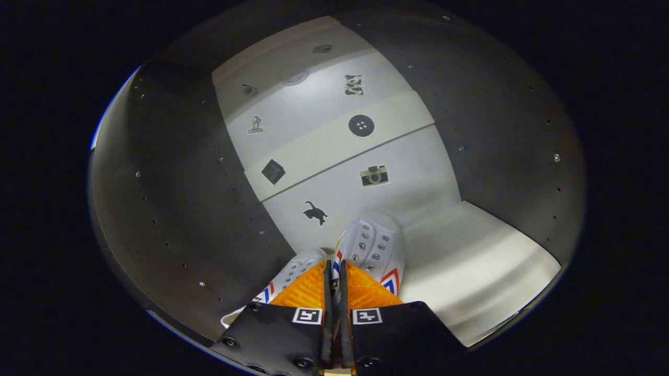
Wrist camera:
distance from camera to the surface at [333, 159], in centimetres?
roughly 26.0 cm

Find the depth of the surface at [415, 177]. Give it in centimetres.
roughly 25.0 cm

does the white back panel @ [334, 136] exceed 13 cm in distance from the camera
yes

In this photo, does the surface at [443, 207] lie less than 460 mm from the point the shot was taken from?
yes

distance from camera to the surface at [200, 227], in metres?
roughly 0.159 m

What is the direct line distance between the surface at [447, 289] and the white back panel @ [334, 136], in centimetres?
roughly 28.0 cm

